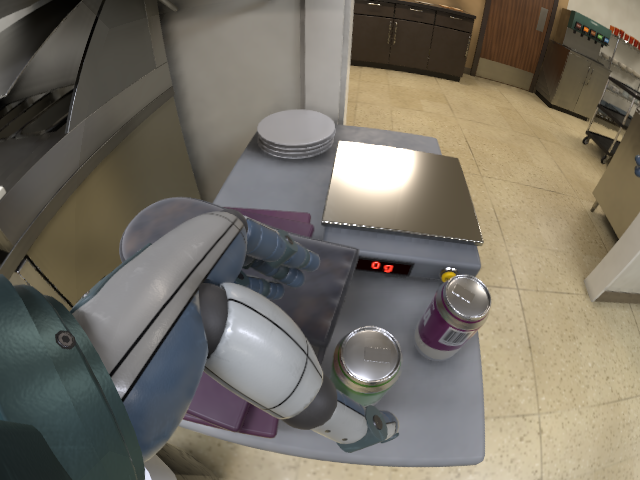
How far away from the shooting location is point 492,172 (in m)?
1.932

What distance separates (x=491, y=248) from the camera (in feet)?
4.792

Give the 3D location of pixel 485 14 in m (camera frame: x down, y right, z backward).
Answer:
(-2.882, 2.115, -2.861)

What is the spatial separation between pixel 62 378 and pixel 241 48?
84.7 cm

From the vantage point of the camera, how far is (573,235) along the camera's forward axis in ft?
5.069

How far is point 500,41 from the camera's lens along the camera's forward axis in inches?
121.22

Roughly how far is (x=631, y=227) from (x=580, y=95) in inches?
128.65

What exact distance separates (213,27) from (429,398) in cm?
90.3

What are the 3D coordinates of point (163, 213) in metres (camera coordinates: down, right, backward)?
(-0.034, -0.199, -0.363)

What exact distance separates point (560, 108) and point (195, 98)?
14.788ft

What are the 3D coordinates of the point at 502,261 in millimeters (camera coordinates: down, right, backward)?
(110, 930, -1403)

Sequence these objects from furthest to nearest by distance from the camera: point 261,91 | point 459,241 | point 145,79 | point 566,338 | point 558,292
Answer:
1. point 558,292
2. point 566,338
3. point 261,91
4. point 145,79
5. point 459,241

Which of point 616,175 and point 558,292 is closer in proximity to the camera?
point 558,292

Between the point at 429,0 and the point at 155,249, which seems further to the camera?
the point at 429,0

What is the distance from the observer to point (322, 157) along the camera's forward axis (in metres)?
0.675

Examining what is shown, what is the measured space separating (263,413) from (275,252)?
0.596 ft

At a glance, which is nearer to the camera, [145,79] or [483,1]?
[145,79]

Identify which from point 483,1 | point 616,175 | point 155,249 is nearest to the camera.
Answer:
point 155,249

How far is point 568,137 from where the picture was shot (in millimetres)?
2563

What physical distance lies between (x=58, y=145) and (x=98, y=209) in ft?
0.599

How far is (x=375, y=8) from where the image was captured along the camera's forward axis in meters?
2.731

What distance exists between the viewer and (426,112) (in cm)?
251.5

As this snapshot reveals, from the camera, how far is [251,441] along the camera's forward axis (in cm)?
30.4
